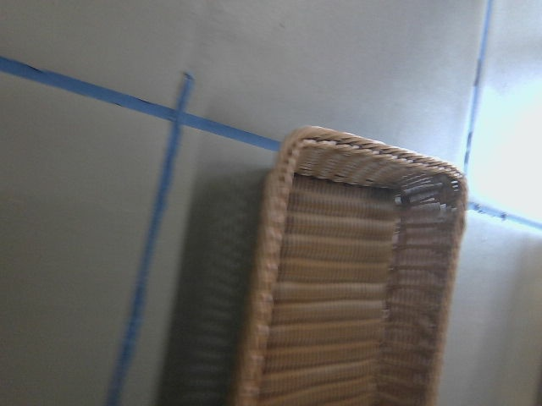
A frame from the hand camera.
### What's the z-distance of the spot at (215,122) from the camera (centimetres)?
33.6 centimetres.

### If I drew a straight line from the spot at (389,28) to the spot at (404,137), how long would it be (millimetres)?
124 millimetres.

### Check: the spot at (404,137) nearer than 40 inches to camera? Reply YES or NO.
YES.

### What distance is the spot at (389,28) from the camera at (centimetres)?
44.5 centimetres.

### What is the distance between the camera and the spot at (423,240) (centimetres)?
44.7 centimetres.

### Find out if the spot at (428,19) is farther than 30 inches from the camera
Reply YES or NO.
NO.

